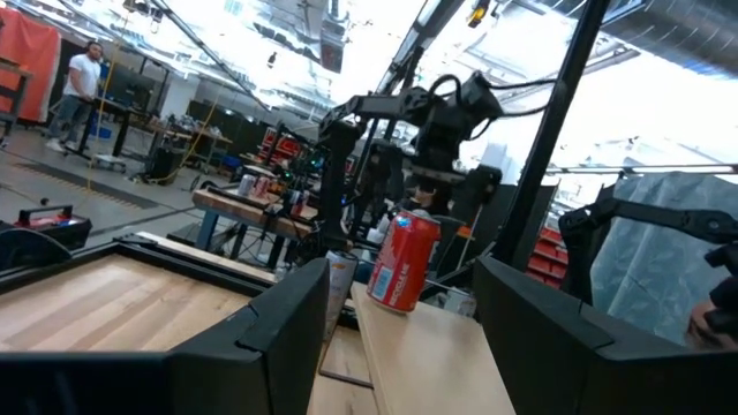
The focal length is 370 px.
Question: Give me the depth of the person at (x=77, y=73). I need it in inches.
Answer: I'd say 187.0 inches.

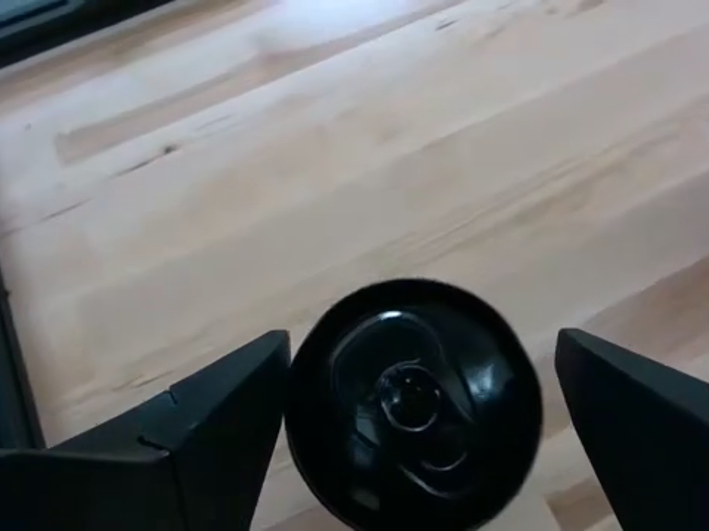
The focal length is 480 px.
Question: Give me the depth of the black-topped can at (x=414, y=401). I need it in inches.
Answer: I'd say 3.5 inches.

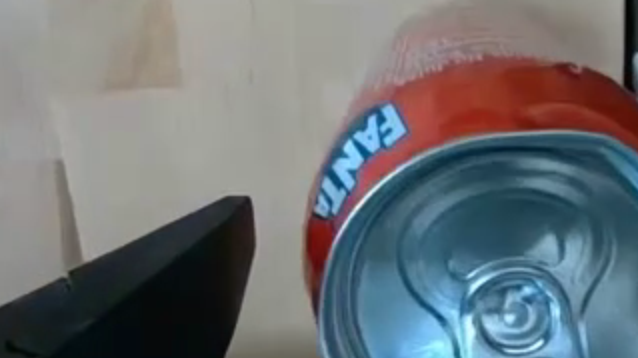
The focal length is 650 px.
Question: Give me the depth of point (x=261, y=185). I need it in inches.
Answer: I'd say 8.8 inches.

